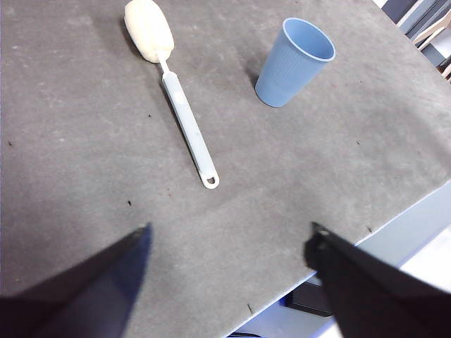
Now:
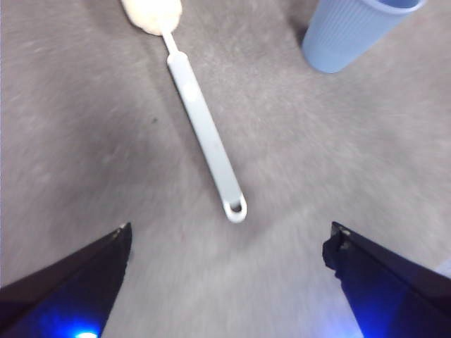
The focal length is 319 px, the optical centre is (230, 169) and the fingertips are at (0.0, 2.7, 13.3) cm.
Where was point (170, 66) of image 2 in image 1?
[164, 80]
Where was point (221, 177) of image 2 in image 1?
[200, 157]
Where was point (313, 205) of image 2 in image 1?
[265, 187]
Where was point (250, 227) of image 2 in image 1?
[220, 194]
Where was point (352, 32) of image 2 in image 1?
[291, 72]
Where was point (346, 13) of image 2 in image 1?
[288, 58]
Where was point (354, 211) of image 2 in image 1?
[295, 195]
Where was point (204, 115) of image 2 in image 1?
[188, 114]
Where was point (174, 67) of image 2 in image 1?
[167, 80]
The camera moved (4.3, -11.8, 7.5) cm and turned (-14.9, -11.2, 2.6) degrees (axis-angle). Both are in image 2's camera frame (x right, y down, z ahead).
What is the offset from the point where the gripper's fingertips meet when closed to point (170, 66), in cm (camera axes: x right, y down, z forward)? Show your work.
Match in image 1: (164, 80)
Lens distortion: small
Without the rotation = (164, 80) rotated by (14.9, 11.2, -2.6) degrees = (217, -13)
Disparity in y = -13 - 66 = -79 px
Pixels from centre = -13 - 169 = -182 px
Depth = (focal length × move down - pixels from centre × move ahead) / disparity = (319 × (-11.8) - (-182) × 7.5) / (-79) = (-3764.2 - (-1365)) / (-79) = -2399.2 / (-79) = 30.4 cm
Right of the camera = (x - centre x) × depth / focal length = (170 - 230) × 30.4 / 319 = -5.7 cm
Down from the camera = (y - centre y) × depth / focal length = (66 - 169) × 30.4 / 319 = -9.8 cm
From the fingertips = (right, down, depth) - fingertips = (-5.7, -9.8, 30.4) - (0.0, 2.7, 13.3) = (-5.7, -12.5, 17.1) cm
Would the fingertips close on that exact spot? no
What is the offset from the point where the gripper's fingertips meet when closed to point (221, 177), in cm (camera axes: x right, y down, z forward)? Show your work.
Match in image 1: (200, 157)
Lens distortion: small
Without the rotation = (200, 157) rotated by (14.9, 11.2, -2.6) degrees = (260, 71)
Disparity in y = 71 - 177 = -106 px
Pixels from centre = 71 - 169 = -98 px
Depth = (focal length × move down - pixels from centre × move ahead) / disparity = (319 × (-11.8) - (-98) × 7.5) / (-106) = (-3764.2 - (-735)) / (-106) = -3029.2 / (-106) = 28.6 cm
Right of the camera = (x - centre x) × depth / focal length = (221 - 230) × 28.6 / 319 = -0.8 cm
Down from the camera = (y - centre y) × depth / focal length = (177 - 169) × 28.6 / 319 = 0.7 cm
From the fingertips = (right, down, depth) - fingertips = (-0.8, 0.7, 28.6) - (0.0, 2.7, 13.3) = (-0.8, -2.0, 15.3) cm
Would the fingertips close on that exact spot? no
